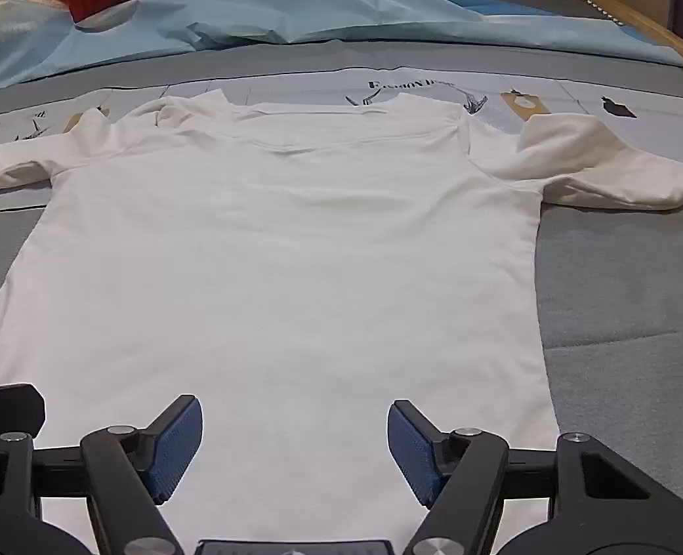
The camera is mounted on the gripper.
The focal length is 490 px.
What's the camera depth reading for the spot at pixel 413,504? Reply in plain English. 0.240 m from the camera.
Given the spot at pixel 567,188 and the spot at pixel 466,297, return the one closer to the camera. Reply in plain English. It's the spot at pixel 466,297.
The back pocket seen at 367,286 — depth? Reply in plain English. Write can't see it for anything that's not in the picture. can't see it
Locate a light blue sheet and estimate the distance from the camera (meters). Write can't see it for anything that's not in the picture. 268,10, 0.808 m
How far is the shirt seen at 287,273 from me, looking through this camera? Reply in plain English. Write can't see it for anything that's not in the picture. I'd estimate 0.370 m.
